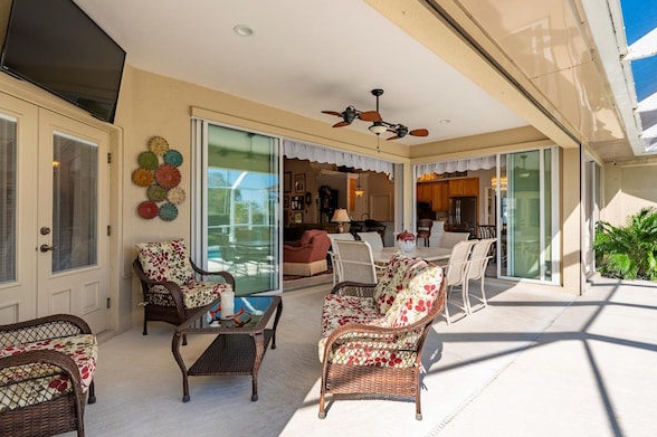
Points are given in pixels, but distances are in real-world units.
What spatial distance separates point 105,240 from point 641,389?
449cm

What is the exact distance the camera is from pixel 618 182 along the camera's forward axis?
23.3 feet

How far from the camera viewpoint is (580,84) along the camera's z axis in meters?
2.88

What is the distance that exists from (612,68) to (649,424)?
8.13 ft

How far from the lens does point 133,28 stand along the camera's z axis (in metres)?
2.76

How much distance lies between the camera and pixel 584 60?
2447mm

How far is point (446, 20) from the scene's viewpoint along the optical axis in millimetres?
1866

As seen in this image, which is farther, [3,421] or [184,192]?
[184,192]

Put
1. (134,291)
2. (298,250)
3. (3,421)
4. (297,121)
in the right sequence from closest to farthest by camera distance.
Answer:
(3,421) → (134,291) → (297,121) → (298,250)

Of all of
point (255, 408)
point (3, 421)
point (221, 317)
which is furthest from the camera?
point (221, 317)

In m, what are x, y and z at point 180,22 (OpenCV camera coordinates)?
(-1.16, -1.54, 2.66)

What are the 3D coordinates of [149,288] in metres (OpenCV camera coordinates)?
(-1.71, 0.67, 3.30)

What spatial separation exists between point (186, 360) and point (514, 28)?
3290 mm

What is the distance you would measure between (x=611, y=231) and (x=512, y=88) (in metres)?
5.21

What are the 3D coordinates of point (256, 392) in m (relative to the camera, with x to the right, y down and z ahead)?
(-0.45, 1.09, 2.15)

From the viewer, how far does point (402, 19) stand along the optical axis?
70.9 inches

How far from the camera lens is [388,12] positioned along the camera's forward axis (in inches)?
69.0

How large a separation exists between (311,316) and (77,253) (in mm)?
2326

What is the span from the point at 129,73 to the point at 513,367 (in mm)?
4366

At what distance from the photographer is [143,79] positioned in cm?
357

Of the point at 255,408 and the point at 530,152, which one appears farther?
the point at 530,152

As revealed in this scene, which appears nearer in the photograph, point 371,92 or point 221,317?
point 221,317

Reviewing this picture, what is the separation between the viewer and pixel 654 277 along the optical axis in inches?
219
